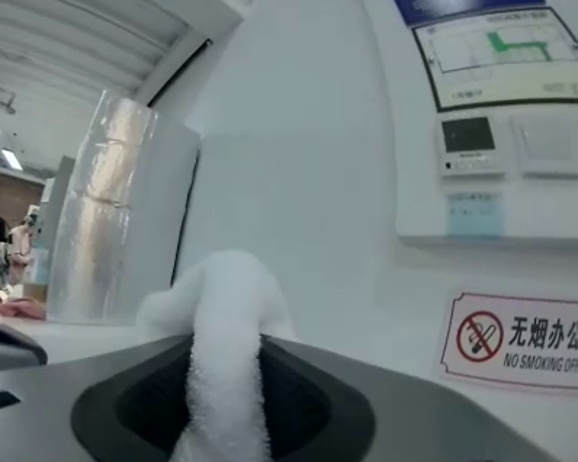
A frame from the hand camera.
Q1. what depth is pixel column 289, row 263 at
(in centimeters) Leave out the unit.
A1. 43.8

Q2. Say the depth of pixel column 334, row 307. (in centimeters) Leave out the unit.
A2. 37.2

Q3. Estimate depth: pixel column 140, row 273. (in centimeters) Leave out the unit.
A3. 53.7

Q4. How far does the camera sit from pixel column 89, row 324 (centimeters)? Leave out the unit.
A4. 40.3

Q5. Depth-wise, pixel column 60, row 64 or pixel column 288, row 269: which comes first?
A5. pixel column 288, row 269

Q6. What is the distance between the camera and pixel column 376, row 74 (centimeters)? Leave out the unit.
A6. 40.5

